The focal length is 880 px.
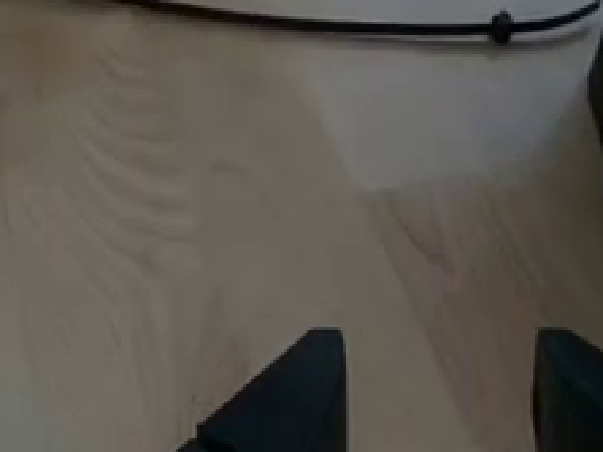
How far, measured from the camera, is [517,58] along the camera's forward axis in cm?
28.1

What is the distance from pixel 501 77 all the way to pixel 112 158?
124mm

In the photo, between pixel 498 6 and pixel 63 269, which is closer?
pixel 63 269

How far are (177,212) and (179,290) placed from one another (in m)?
0.024

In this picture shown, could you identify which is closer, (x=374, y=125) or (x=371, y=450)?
(x=371, y=450)

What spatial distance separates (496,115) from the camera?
0.856ft

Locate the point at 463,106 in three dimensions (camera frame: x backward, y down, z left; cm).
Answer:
(-26.1, -3.6, -4.9)

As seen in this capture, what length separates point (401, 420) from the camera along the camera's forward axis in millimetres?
190

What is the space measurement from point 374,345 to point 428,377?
0.014m

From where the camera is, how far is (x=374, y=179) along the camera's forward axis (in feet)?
0.775

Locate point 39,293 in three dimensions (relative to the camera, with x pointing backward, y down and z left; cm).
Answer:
(-19.9, 1.5, 5.8)

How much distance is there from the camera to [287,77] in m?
0.259

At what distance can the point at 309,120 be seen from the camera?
0.814 ft

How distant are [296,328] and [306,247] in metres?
0.024

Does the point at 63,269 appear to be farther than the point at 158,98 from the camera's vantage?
No

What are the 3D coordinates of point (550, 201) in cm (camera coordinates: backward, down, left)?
(-23.9, -0.7, -6.9)

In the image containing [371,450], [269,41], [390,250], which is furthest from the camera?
[269,41]

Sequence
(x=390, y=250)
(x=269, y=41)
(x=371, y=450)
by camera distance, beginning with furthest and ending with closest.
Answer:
(x=269, y=41) > (x=390, y=250) > (x=371, y=450)

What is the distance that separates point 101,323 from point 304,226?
56 millimetres

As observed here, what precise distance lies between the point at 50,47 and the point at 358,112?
0.090m

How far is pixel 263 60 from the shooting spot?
262 mm

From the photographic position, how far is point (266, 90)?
25.3 centimetres

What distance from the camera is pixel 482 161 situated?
0.247 meters
